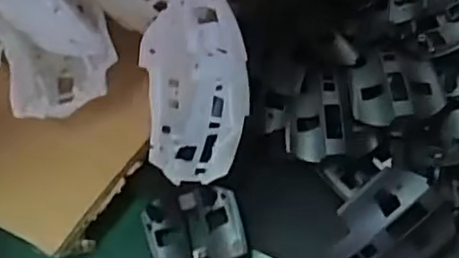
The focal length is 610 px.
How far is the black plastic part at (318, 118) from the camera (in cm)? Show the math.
Opposite edges: (319, 72), (319, 164)
True size ≈ 5.4 cm
Size in the image = 164 − 72 = 92 px
Distance from the camera = focal length × true size / size in the image = 610 × 5.4 / 92 = 35.8 cm
